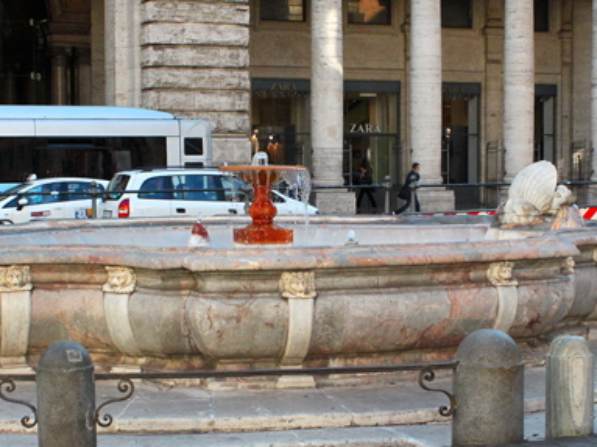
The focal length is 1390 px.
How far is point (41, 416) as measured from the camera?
8.66m

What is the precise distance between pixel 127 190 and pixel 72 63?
13403 millimetres

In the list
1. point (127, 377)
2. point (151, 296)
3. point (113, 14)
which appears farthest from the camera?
point (113, 14)

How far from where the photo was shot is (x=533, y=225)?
553 inches

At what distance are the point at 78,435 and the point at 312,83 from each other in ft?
89.0

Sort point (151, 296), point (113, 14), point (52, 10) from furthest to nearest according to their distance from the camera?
point (52, 10)
point (113, 14)
point (151, 296)

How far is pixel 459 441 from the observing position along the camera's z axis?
9.11m

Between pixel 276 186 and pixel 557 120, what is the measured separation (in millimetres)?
16114

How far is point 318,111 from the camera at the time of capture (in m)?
34.9

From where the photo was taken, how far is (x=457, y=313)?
1091 cm

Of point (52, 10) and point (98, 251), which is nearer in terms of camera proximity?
point (98, 251)

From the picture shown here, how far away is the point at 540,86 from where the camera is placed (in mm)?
45891

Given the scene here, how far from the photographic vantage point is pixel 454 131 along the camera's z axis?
4480cm

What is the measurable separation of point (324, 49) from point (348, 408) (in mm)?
25826

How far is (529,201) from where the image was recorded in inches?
550

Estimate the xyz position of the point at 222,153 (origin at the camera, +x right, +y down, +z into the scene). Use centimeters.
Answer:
(-175, -160, 3182)

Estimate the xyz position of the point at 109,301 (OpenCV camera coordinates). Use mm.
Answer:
(-1464, 605, 10761)

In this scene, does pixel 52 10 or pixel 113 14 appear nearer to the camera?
pixel 113 14

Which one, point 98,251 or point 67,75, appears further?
point 67,75

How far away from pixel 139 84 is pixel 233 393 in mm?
22182

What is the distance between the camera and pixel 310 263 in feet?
33.7

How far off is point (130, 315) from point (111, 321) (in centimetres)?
21

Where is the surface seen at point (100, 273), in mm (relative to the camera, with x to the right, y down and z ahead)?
(-1554, 392, 10894)
